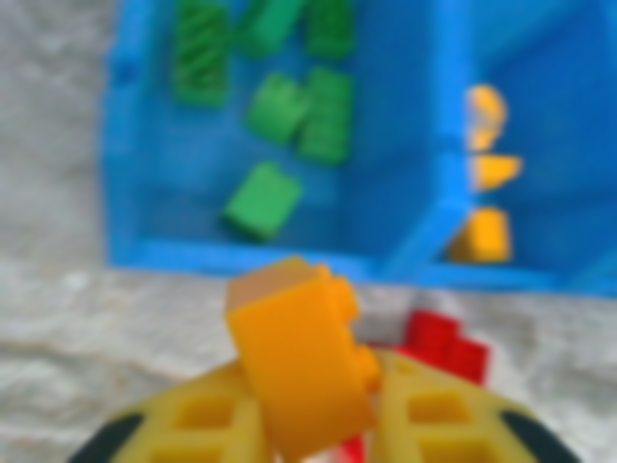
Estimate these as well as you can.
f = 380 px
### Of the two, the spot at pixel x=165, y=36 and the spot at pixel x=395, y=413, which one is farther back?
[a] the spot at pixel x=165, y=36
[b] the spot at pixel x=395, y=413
[a]

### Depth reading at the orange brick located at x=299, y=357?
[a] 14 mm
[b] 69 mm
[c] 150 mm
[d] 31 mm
[b]

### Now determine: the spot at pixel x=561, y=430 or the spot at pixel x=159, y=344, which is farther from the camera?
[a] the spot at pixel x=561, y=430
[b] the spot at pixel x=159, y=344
[a]

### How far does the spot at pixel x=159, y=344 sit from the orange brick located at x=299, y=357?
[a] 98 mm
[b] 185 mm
[b]

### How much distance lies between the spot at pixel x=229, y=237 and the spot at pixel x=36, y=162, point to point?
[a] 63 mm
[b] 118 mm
[b]

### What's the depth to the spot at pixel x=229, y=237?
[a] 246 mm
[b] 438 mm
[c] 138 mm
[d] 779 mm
[a]

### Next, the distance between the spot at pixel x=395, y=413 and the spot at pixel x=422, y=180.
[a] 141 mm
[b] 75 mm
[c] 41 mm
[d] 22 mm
[a]

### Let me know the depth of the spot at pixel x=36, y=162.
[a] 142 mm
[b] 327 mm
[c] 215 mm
[c]

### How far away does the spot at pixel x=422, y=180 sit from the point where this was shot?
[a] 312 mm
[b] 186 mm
[b]

